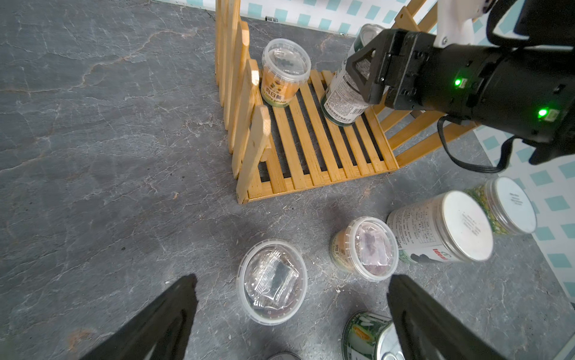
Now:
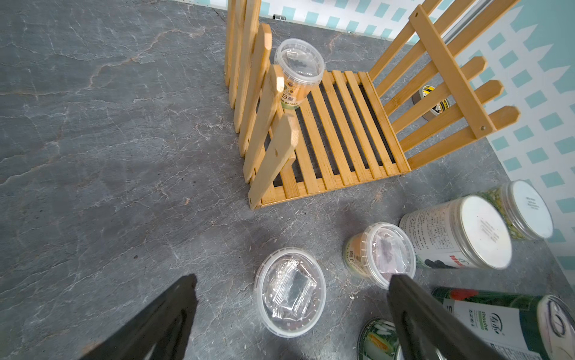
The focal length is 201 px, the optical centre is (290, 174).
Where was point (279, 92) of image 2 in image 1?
[255, 85]
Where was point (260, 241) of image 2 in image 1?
[247, 234]
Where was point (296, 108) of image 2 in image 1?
[286, 106]
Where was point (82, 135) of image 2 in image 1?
[73, 130]
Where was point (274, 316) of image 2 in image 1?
[255, 304]
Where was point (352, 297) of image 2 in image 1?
[338, 290]
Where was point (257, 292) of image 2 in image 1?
[239, 281]
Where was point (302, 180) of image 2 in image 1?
[289, 176]
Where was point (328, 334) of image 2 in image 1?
[313, 326]
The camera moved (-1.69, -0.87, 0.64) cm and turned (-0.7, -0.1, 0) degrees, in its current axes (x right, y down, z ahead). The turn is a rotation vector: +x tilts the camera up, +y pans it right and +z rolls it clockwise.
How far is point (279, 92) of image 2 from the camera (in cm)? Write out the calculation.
Same point in image 1: (255, 85)
Lens distortion: small
Without the rotation = (255, 85) rotated by (0.7, 0.1, 0) degrees = (255, 82)
Parallax in x = 255 - 279 = -24 px
Pixels from centre = 255 - 290 = -35 px
Depth = (focal length * move right - pixels from centre * move ahead) / parallax = (201 * (-1.69) - (-35) * 0.64) / (-24) = (-339.69 - (-22.4)) / (-24) = -317.29 / (-24) = 13.2 cm
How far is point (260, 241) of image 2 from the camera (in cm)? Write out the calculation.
Same point in image 1: (247, 234)
Lens distortion: small
Without the rotation = (247, 234) rotated by (0.7, 0.1, 0) degrees = (248, 231)
Parallax in x = 248 - 260 = -12 px
Pixels from centre = 248 - 290 = -42 px
Depth = (focal length * move right - pixels from centre * move ahead) / parallax = (201 * (-1.69) - (-42) * 0.64) / (-12) = (-339.69 - (-26.88)) / (-12) = -312.81 / (-12) = 26.1 cm
